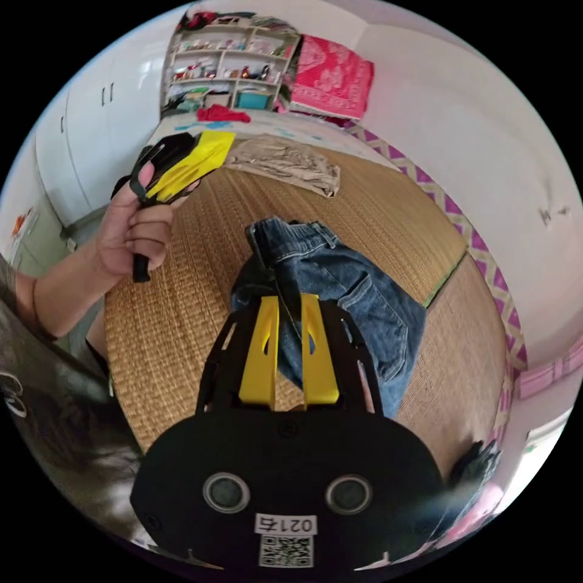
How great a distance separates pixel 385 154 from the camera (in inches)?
71.24

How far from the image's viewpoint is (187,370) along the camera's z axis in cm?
30.2

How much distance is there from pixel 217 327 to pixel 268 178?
2.191 ft

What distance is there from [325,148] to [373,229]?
1.071m

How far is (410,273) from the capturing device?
2.206 ft

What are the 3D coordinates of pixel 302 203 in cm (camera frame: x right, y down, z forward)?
(3.0, -37.4, 63.8)

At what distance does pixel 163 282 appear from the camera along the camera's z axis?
1.170 feet

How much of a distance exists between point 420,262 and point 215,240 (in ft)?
3.089

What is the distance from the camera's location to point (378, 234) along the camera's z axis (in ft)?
2.339

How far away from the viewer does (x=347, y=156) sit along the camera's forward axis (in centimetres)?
119.3

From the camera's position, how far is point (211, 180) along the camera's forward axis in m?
0.565

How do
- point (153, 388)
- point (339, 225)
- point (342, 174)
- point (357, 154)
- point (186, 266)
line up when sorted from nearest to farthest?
point (153, 388) < point (186, 266) < point (339, 225) < point (342, 174) < point (357, 154)

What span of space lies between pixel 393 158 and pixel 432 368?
2741 millimetres

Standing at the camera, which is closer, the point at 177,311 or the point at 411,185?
the point at 177,311

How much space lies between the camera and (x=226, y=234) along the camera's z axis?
0.471 m

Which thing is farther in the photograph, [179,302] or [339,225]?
[339,225]

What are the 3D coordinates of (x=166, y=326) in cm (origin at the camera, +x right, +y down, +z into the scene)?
(-29.1, 6.8, 32.3)

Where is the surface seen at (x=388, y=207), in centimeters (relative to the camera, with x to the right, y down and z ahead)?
(59.5, -55.5, 90.5)

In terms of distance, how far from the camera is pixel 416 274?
2.251 feet

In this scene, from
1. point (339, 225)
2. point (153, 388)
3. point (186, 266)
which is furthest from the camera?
point (339, 225)

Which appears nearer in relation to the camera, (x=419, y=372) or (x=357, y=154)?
(x=419, y=372)

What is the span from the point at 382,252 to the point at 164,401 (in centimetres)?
86.6

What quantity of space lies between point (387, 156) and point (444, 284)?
2301mm
